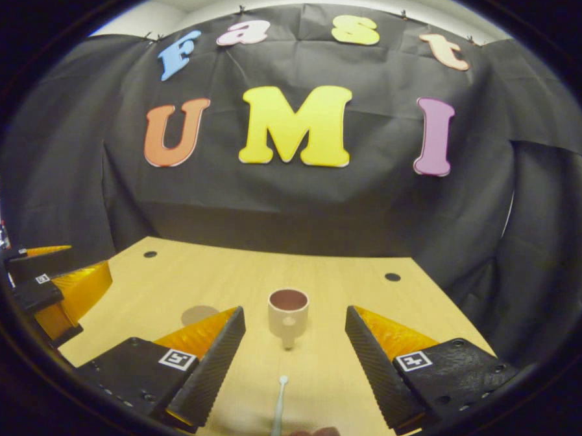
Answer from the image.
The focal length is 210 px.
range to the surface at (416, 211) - 0.686 m
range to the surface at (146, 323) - 0.335 m
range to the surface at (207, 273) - 0.588 m
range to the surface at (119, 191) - 0.701 m
